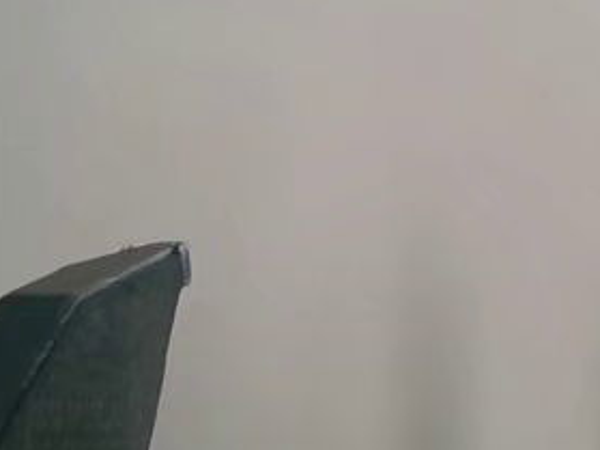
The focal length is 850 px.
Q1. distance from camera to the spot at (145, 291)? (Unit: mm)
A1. 91 mm

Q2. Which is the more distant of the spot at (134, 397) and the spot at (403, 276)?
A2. The spot at (403, 276)

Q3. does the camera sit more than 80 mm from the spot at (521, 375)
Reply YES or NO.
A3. YES

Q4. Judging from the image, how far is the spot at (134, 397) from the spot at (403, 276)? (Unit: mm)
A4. 138 mm

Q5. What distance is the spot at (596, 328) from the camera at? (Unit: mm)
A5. 207 mm

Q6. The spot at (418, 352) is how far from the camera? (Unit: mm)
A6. 203 mm

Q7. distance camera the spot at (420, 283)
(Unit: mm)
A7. 217 mm

